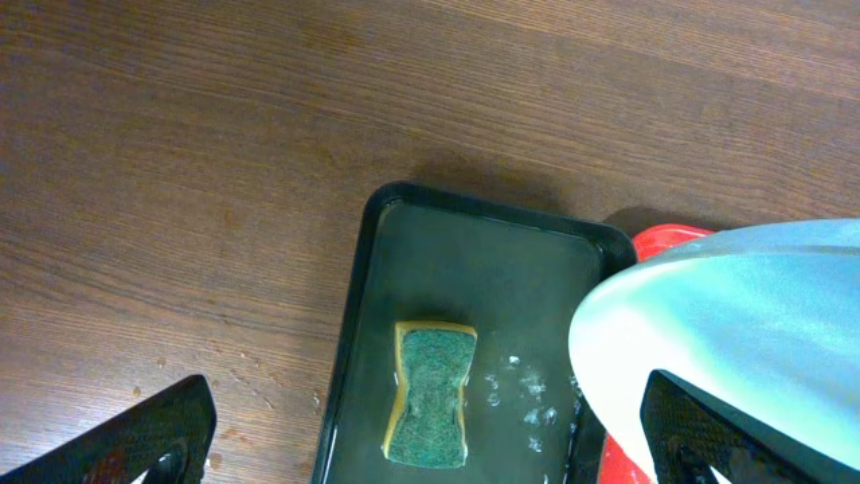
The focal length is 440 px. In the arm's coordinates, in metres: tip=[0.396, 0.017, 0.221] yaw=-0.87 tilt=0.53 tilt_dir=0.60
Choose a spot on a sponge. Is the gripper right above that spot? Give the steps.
Sponge: at (434, 344)
Going straight down, the gripper lands at: (410, 311)
Gap right in the image ≈ 0.017 m
Gap up in the image ≈ -0.021 m
Image right, in the arm's axes = (cos(yaw), sin(yaw)) = (cos(-0.87), sin(-0.87)) = (0.645, -0.764)
Image up, in the arm's axes = (-sin(yaw), cos(yaw)) = (0.764, 0.645)
Move = gap right × image right + gap up × image up = 0.017 × (0.645, -0.764) + (-0.021) × (0.764, 0.645) = (-0.005, -0.027) m
New position = tip + move = (0.396, 0.017) + (-0.005, -0.027) = (0.391, -0.010) m
Length of the move = √((-0.005)² + (-0.027)²) = 0.027 m
Lined up (within 0.02 m)? 0.027 ≥ 0.02, so no
